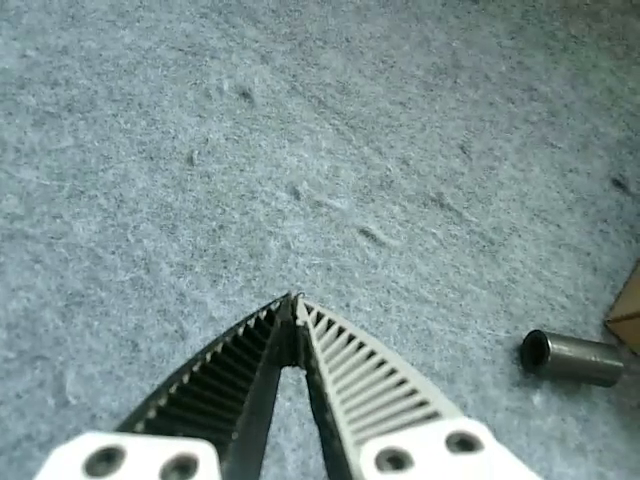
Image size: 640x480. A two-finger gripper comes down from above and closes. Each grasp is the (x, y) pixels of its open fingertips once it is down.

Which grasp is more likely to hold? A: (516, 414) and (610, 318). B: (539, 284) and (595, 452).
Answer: B

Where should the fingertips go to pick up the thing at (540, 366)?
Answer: [[562, 316], [566, 413]]

